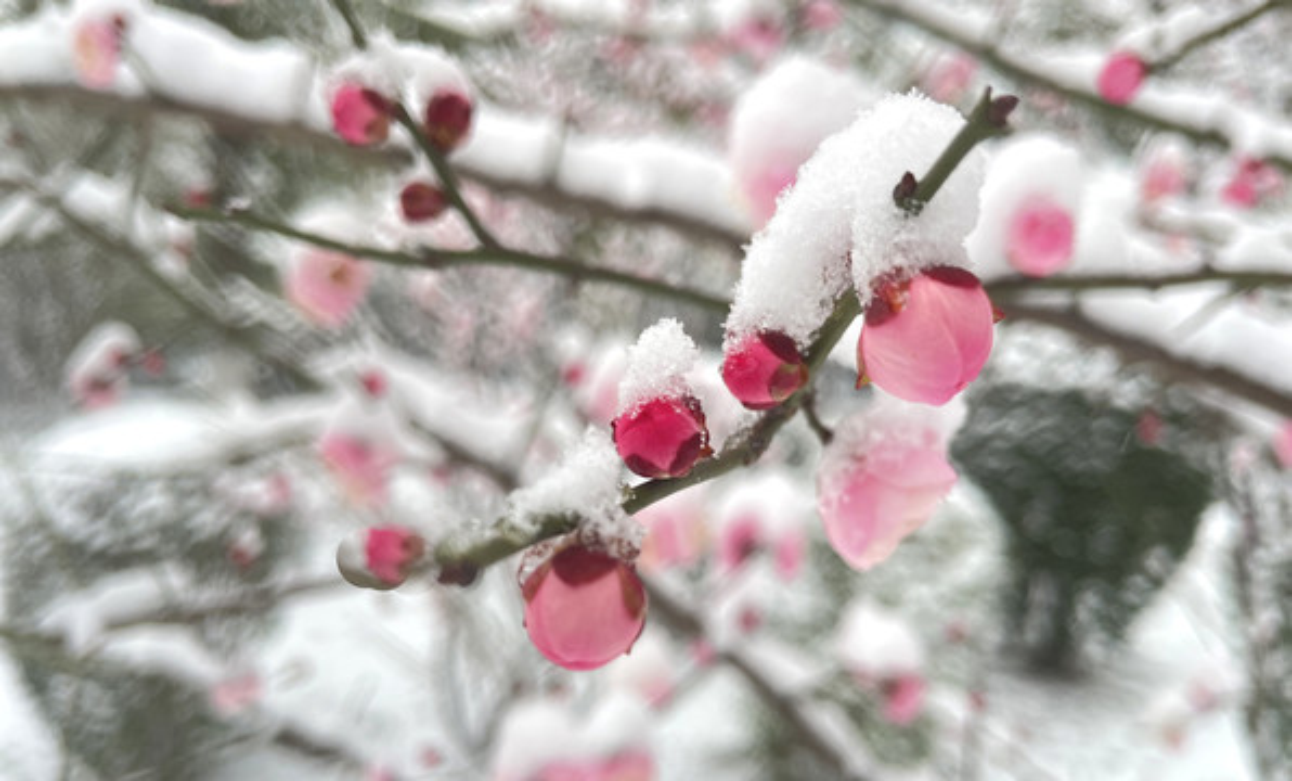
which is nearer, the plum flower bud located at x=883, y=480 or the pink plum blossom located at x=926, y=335 pink plum blossom
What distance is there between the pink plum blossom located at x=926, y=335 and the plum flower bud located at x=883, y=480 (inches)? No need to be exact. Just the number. 1
